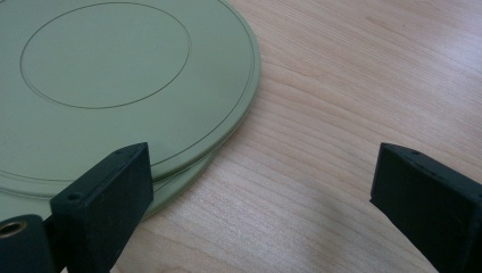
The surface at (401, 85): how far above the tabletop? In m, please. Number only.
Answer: 0.000
